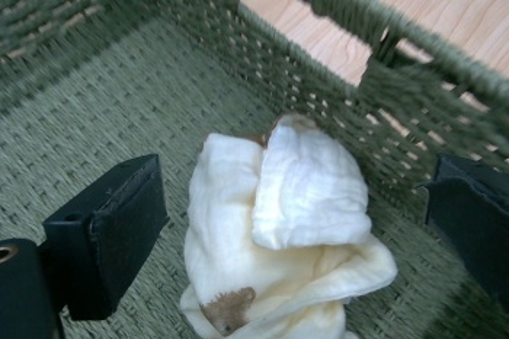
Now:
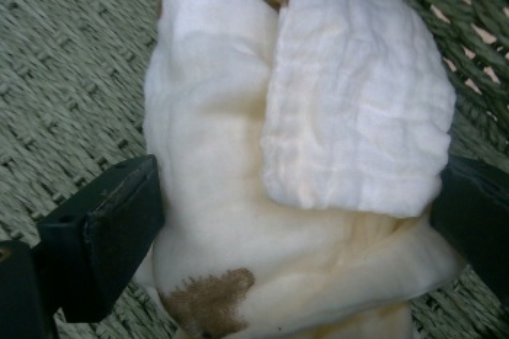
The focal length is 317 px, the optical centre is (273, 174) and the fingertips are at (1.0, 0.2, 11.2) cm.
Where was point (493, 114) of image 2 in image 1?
[403, 200]
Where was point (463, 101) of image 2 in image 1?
[384, 193]
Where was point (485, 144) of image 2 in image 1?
[401, 219]
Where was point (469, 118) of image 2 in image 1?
[390, 203]
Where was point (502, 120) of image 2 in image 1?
[407, 203]
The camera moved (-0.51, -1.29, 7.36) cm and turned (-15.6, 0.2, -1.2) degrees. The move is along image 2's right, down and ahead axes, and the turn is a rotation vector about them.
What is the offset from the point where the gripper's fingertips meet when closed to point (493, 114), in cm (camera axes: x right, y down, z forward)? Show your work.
Same point in image 1: (403, 200)
Lens distortion: small
With the camera's turn undone = (403, 200) rotated by (15.6, -0.2, 1.2) degrees = (404, 116)
Shift in x = 404 − 493 = -89 px
Pixels from centre = 404 − 273 = 131 px
Depth = (focal length × move right − pixels from centre × move ahead) / shift = (317 × (-0.51) − 131 × 7.36) / (-89) = (-161.67 − 964.16) / (-89) = -1125.83 / (-89) = 12.6 cm
Right of the camera = (x − centre x) × depth / focal length = (493 − 273) × 12.6 / 317 = 8.7 cm
Down from the camera = (y − centre y) × depth / focal length = (114 − 174) × 12.6 / 317 = -2.4 cm
Offset = (right, down, depth) − fingertips = (8.7, -2.4, 12.6) − (1.0, 0.2, 11.2) = (7.7, -2.6, 1.4) cm
Between the fingers? no
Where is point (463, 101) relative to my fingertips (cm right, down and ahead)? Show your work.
Same point in image 1: (384, 193)
Lens distortion: small
With the camera's turn undone = (384, 193) rotated by (15.6, -0.2, 1.2) degrees = (385, 108)
Shift in x = 385 − 463 = -78 px
Pixels from centre = 385 − 273 = 112 px
Depth = (focal length × move right − pixels from centre × move ahead) / shift = (317 × (-0.51) − 112 × 7.36) / (-78) = (-161.67 − 824.32) / (-78) = -985.99 / (-78) = 12.6 cm
Right of the camera = (x − centre x) × depth / focal length = (463 − 273) × 12.6 / 317 = 7.6 cm
Down from the camera = (y − centre y) × depth / focal length = (101 − 174) × 12.6 / 317 = -2.9 cm
Offset = (right, down, depth) − fingertips = (7.6, -2.9, 12.6) − (1.0, 0.2, 11.2) = (6.6, -3.1, 1.4) cm
Between the fingers? no
